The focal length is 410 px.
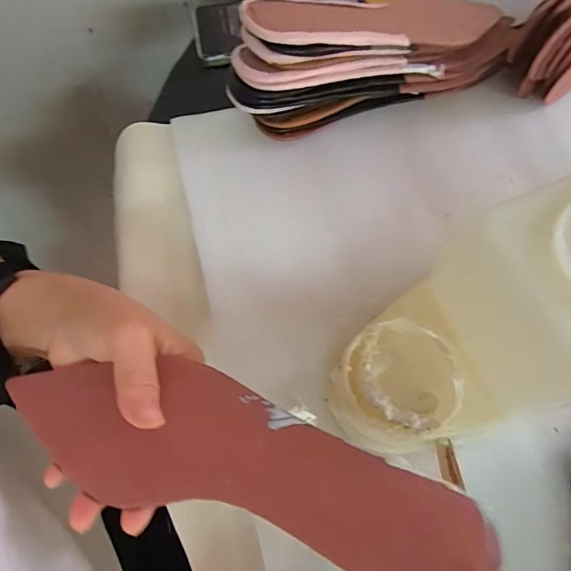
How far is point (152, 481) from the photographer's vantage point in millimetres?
194

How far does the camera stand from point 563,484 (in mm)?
234

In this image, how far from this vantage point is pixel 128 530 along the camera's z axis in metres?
0.18

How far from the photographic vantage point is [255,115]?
0.33 m

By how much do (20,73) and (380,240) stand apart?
521 millimetres

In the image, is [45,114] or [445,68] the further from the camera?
[45,114]

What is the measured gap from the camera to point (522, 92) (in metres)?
0.36

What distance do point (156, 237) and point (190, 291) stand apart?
0.05m

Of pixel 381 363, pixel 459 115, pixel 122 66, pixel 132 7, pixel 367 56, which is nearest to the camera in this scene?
pixel 381 363

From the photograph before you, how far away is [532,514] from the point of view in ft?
0.76

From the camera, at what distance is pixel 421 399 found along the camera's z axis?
23.9cm

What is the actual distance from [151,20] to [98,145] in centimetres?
19.7

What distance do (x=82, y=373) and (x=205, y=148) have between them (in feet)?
0.67

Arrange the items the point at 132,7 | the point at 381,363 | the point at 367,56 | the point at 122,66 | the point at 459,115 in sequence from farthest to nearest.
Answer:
1. the point at 122,66
2. the point at 132,7
3. the point at 459,115
4. the point at 367,56
5. the point at 381,363

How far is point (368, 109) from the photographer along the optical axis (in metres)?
0.35

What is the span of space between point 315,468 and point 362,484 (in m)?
0.02

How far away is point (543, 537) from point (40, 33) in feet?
2.24

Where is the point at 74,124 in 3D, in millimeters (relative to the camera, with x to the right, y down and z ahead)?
(-296, -225, 607)

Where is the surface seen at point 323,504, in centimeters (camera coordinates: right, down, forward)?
(1.8, 10.3, 18.4)

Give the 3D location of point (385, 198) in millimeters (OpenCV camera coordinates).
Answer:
(80, -68, 323)

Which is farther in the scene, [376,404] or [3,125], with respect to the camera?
[3,125]

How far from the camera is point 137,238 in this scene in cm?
31.7

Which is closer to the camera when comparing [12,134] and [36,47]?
[36,47]
